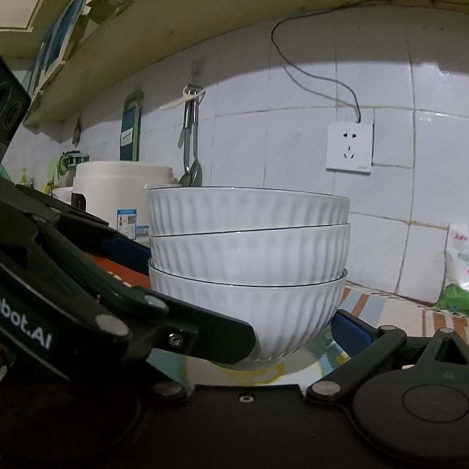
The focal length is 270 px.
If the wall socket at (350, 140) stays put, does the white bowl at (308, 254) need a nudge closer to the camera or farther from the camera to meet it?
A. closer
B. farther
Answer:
B
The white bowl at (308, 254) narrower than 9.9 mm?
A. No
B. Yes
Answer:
A
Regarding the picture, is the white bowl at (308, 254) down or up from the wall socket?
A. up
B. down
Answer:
B
